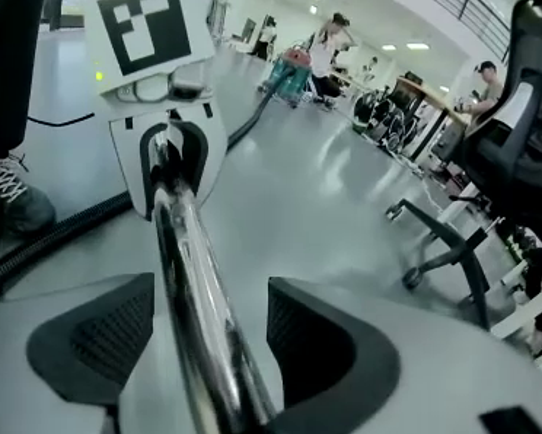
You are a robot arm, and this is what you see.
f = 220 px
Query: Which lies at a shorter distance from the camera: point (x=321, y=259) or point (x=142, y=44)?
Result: It looks like point (x=142, y=44) is nearer.
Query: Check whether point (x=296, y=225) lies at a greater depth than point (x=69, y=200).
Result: Yep
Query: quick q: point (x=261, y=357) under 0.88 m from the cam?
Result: Yep
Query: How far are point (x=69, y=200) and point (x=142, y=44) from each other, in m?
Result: Just about 0.409 m.
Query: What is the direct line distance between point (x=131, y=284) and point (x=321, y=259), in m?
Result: Close to 0.561 m.
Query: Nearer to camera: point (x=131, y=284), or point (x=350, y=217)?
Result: Going with point (x=131, y=284).
